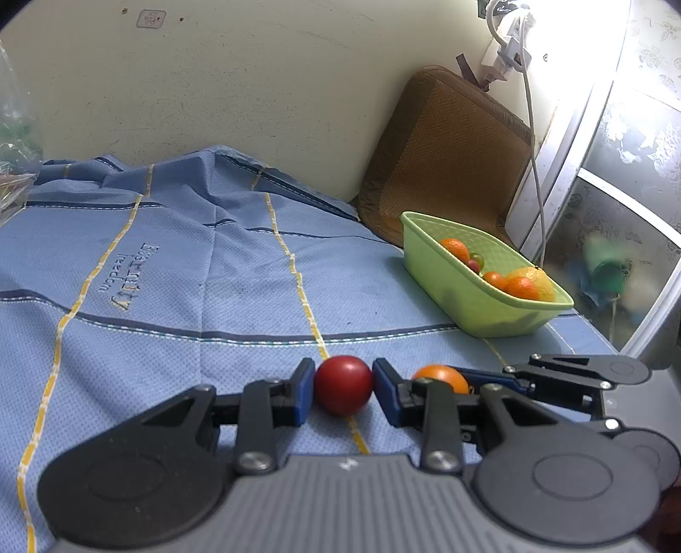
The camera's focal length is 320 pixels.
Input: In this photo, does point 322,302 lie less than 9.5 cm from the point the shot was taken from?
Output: no
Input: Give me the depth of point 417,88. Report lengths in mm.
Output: Close to 370 mm.
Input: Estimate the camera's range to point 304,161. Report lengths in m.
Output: Approximately 0.409 m.
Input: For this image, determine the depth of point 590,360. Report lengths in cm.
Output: 15.5 cm from the camera.
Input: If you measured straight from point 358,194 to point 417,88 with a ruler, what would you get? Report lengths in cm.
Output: Somewhere around 18.7 cm.
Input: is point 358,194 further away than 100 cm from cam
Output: no
